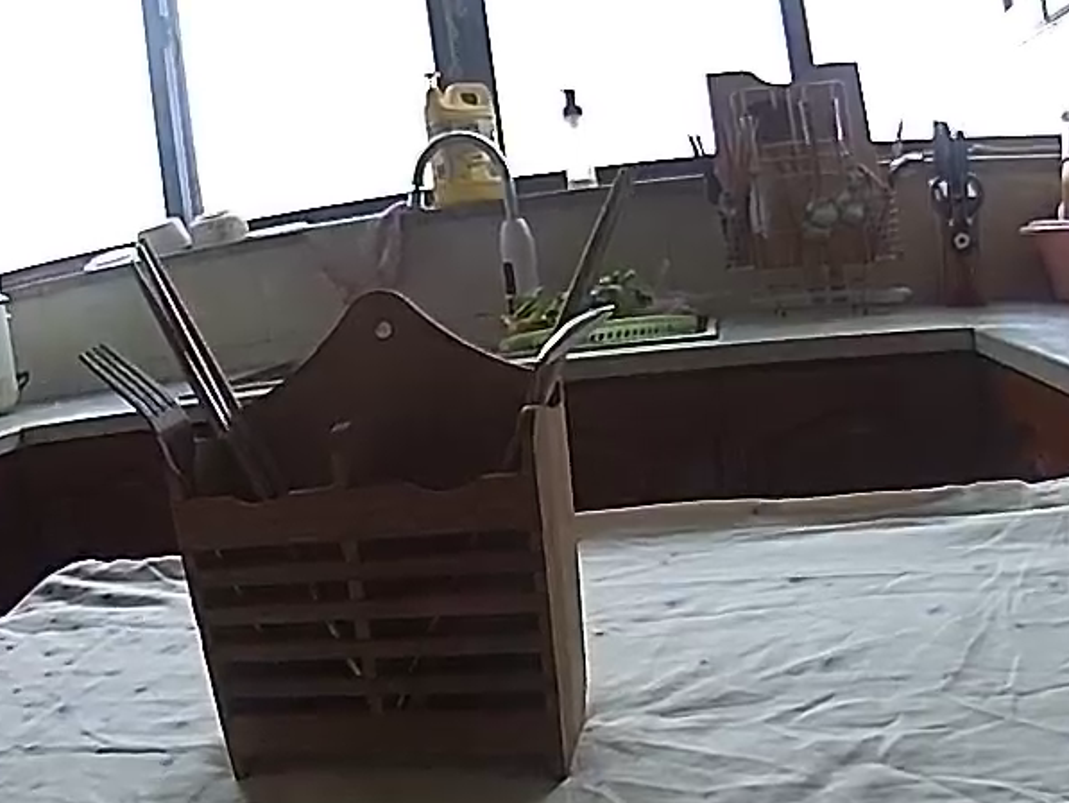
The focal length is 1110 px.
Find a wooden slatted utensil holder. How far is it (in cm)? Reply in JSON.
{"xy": [387, 615], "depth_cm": 41.9}
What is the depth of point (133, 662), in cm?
61.2
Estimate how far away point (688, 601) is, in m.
0.593
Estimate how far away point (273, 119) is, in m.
2.262
